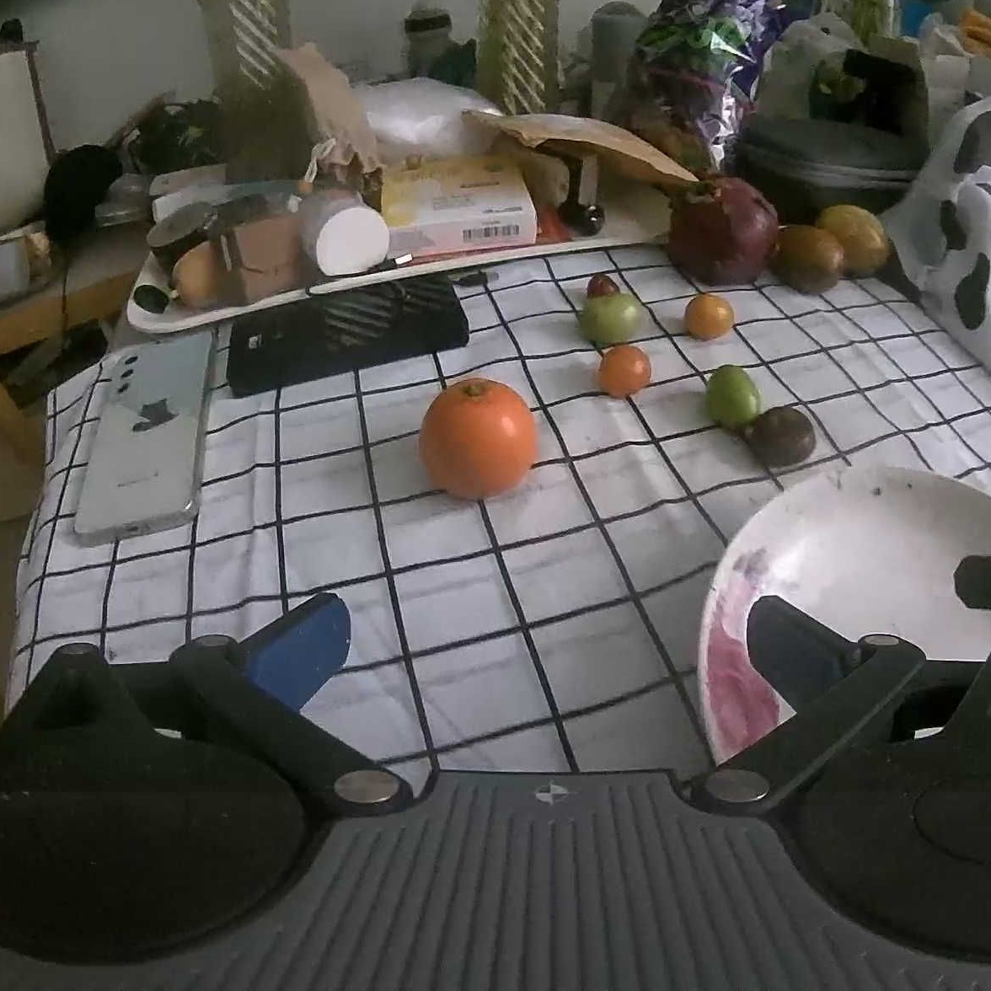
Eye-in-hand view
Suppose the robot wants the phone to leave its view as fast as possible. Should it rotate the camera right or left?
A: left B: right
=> B: right
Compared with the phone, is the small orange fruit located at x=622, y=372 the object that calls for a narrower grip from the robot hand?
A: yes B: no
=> A: yes
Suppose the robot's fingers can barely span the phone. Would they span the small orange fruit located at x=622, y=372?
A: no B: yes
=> B: yes
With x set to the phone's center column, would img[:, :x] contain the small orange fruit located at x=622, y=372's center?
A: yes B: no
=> B: no
